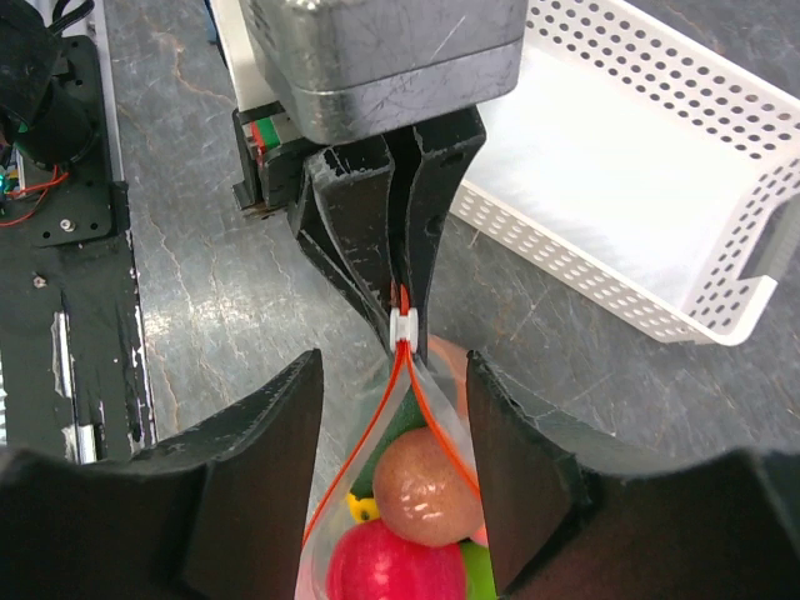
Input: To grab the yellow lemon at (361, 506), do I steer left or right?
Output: left
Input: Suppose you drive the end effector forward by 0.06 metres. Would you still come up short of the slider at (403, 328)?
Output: no
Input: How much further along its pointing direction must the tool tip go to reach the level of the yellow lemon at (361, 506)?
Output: ~1.3 centimetres
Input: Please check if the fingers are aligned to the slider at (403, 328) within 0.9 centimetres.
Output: no
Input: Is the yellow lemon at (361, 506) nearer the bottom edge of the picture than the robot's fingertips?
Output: yes
